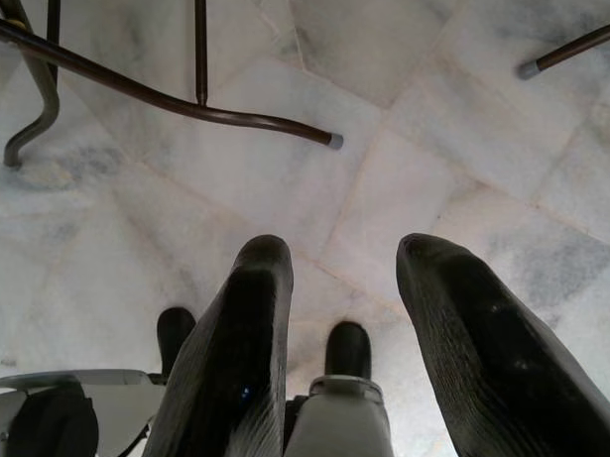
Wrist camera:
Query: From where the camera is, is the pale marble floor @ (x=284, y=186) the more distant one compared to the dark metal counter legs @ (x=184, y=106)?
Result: yes
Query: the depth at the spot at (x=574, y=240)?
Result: 62.8 cm
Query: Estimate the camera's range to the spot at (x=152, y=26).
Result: 79.3 cm
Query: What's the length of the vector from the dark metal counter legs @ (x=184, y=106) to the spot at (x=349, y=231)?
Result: 32.3 cm
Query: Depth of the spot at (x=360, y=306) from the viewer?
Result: 65.1 cm
